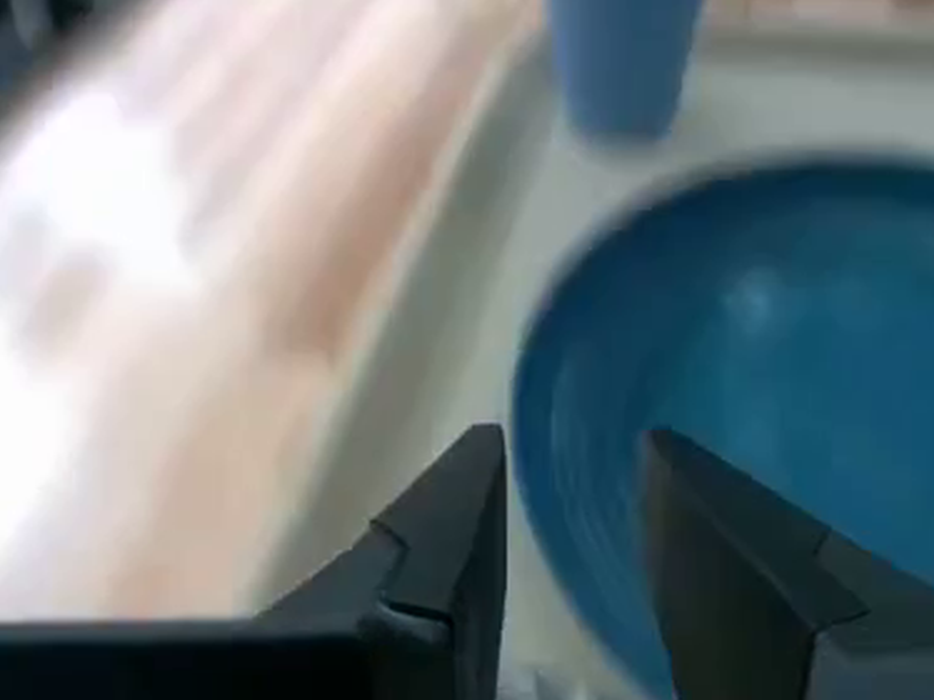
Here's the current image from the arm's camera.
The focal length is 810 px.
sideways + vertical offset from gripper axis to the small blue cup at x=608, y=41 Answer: The gripper should go 2.8 centimeters right and 5.2 centimeters up.
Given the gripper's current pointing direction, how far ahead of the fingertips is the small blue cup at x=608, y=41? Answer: Still 27.4 centimeters.
